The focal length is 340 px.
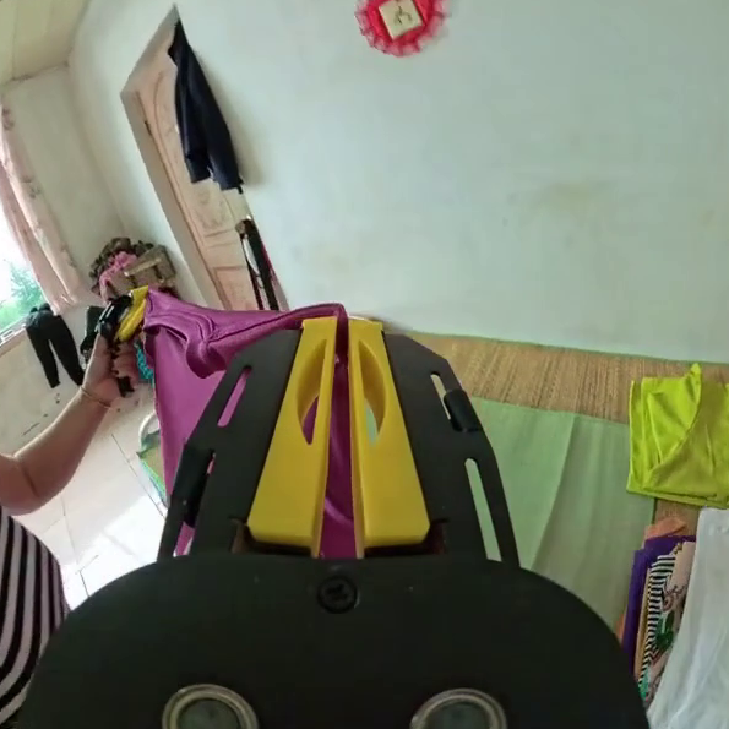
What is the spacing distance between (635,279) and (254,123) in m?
1.88

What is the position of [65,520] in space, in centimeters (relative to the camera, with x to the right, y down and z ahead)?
(-251.6, 143.4, 208.9)

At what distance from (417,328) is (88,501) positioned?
3018mm

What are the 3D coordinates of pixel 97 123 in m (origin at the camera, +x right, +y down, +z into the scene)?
(-2.674, -2.397, 2.224)

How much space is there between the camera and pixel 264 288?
2.17 m

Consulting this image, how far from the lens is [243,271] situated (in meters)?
2.44

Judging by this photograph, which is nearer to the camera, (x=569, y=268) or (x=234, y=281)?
(x=569, y=268)

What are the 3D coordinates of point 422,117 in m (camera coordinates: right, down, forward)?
(0.234, -0.904, 1.059)

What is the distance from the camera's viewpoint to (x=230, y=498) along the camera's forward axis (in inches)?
2.55

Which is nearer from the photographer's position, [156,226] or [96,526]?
[96,526]

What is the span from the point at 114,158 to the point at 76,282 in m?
1.45

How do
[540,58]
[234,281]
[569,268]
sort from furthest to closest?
[234,281] → [569,268] → [540,58]

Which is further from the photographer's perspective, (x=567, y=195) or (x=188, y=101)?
(x=188, y=101)

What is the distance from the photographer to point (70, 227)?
273.0cm

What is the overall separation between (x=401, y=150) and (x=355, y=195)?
0.32 metres

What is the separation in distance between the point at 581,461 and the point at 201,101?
2347 mm

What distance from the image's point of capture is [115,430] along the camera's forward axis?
9.949 feet

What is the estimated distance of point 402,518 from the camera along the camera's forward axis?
0.219ft

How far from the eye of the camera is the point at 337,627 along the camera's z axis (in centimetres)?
4.5

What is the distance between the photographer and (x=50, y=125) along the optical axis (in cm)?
211.1

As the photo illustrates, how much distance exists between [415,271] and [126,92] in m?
2.81

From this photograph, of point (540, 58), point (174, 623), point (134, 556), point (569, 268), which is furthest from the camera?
point (134, 556)

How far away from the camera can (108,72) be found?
167.5 cm
